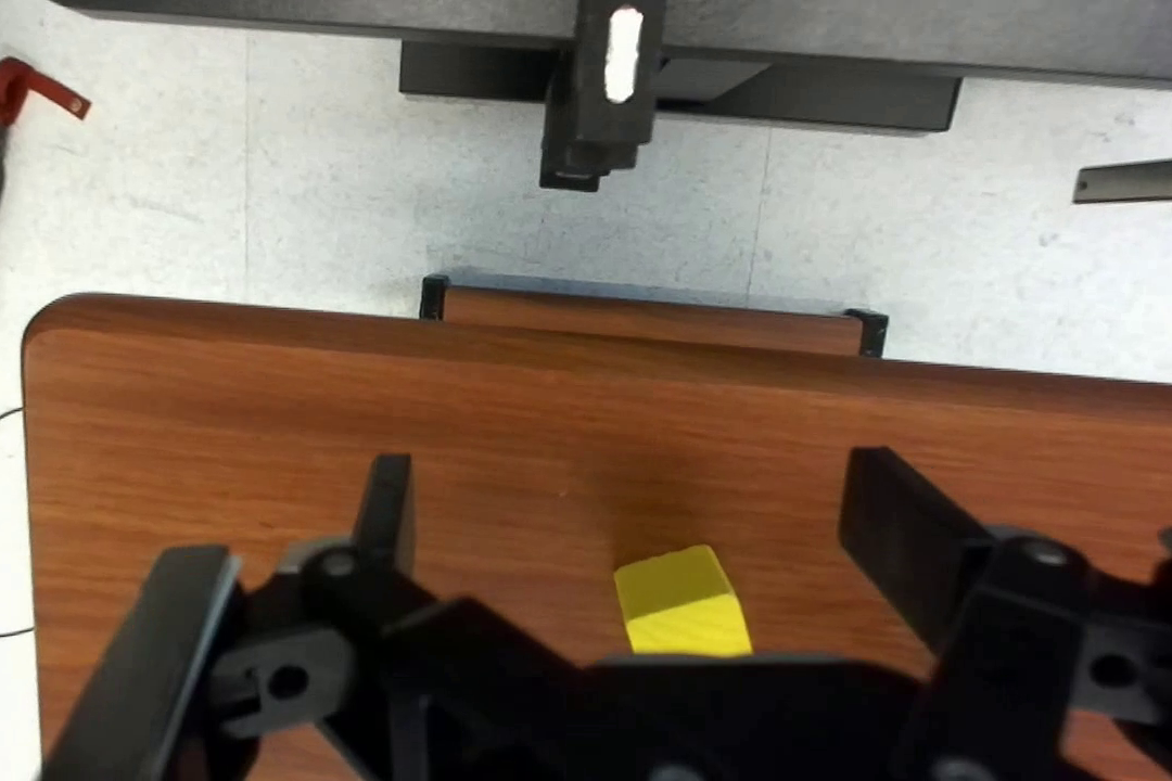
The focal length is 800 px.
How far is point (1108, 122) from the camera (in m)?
0.84
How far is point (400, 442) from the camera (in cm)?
22.5
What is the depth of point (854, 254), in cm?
89.9
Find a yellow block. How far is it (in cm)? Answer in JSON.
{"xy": [683, 614], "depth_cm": 19.1}
